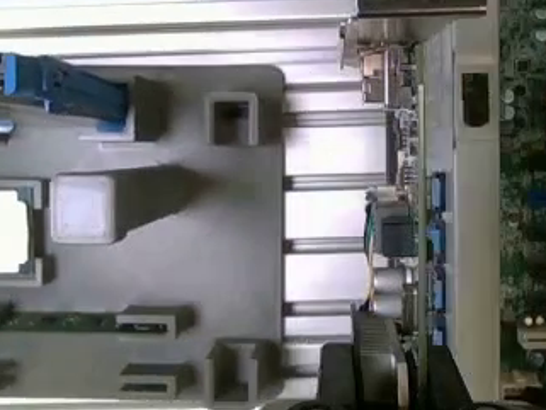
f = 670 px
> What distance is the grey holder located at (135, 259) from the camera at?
16.7 inches
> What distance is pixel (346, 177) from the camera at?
16.4 inches
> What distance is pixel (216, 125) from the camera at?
15.0 inches
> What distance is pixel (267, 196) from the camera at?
16.4 inches
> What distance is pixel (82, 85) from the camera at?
12.8 inches
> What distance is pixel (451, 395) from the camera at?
4.7 inches
